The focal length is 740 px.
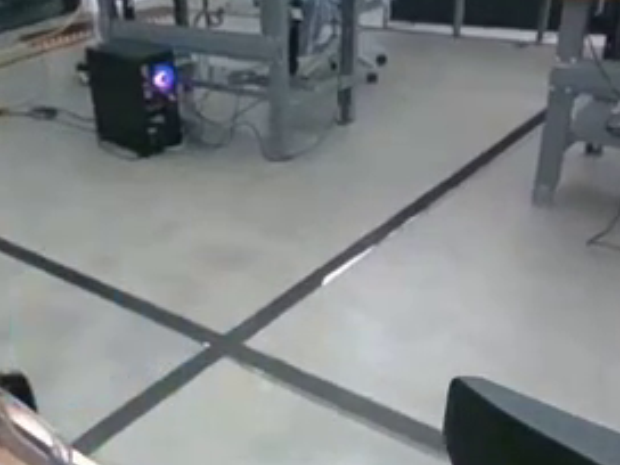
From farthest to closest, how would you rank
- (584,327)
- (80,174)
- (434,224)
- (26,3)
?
(26,3)
(80,174)
(434,224)
(584,327)

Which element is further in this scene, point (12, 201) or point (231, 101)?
point (231, 101)

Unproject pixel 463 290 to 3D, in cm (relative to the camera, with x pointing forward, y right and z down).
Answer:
(256.8, 48.5, 19.4)

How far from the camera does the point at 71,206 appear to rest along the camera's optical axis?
3.176m

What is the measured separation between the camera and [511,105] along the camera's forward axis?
4.134 metres

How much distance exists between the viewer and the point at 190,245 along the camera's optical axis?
112.38 inches

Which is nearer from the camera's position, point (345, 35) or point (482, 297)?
point (482, 297)

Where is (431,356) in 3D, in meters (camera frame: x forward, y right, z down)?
(2.245, 0.341, 0.362)

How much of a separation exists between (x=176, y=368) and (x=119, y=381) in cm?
17.7

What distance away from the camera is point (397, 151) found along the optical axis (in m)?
3.626

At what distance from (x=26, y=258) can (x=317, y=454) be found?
1514 mm

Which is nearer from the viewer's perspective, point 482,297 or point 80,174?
point 482,297

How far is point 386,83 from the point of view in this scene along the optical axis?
455.2 cm

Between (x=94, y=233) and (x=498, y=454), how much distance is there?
297.4cm

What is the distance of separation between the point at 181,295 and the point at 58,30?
3668mm

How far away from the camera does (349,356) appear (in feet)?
7.335

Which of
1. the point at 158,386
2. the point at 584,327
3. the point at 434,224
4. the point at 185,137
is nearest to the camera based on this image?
the point at 158,386

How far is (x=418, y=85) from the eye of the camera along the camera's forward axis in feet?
14.841

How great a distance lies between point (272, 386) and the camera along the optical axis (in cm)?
210.2

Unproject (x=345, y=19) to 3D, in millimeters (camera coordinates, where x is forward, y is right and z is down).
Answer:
(3708, 145, -1002)

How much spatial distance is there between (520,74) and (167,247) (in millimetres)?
2627

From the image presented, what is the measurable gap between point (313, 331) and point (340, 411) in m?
0.379

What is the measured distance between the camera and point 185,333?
2.318 meters
